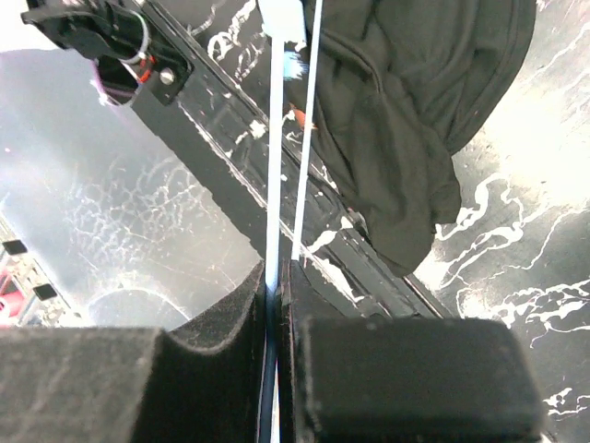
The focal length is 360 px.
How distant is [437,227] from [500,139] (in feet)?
0.34

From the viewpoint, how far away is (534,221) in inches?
13.59

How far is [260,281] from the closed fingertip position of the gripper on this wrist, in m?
0.04

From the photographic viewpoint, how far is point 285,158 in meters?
0.44

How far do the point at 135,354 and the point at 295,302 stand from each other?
0.211 feet

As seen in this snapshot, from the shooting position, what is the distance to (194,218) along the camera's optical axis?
0.51m

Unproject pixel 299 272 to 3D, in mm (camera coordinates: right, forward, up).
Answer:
(1, 124, -16)

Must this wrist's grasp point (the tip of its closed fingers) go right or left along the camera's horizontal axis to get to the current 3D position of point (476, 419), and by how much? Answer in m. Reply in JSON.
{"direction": "right", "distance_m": 0.023}

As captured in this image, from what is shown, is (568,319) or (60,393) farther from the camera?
(568,319)

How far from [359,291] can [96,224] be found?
1.447ft

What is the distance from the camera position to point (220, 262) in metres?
0.50

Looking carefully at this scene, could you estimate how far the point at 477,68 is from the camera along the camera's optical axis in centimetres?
33.9

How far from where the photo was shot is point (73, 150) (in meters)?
0.59

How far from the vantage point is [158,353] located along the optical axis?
38 millimetres

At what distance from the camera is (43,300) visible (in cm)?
66.1

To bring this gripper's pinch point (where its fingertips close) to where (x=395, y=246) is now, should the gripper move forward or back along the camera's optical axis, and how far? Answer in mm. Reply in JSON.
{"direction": "forward", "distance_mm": 214}

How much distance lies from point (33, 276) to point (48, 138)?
0.26 metres

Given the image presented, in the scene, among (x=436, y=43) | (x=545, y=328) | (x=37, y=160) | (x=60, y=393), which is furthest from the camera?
(x=37, y=160)

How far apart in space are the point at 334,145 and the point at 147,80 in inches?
11.84

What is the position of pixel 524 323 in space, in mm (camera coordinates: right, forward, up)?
(230, 361, -99)

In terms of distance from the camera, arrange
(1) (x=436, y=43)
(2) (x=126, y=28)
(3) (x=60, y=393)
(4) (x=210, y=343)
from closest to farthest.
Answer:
(3) (x=60, y=393) < (4) (x=210, y=343) < (1) (x=436, y=43) < (2) (x=126, y=28)

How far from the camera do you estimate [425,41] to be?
331mm

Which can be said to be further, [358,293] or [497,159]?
[358,293]

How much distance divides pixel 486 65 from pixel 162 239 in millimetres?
458

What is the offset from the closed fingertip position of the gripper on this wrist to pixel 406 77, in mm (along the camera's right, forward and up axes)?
(111, 187, 154)

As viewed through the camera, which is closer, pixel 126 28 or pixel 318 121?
pixel 318 121

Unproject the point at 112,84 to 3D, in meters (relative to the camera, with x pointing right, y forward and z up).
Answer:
(-0.270, 0.530, 0.207)
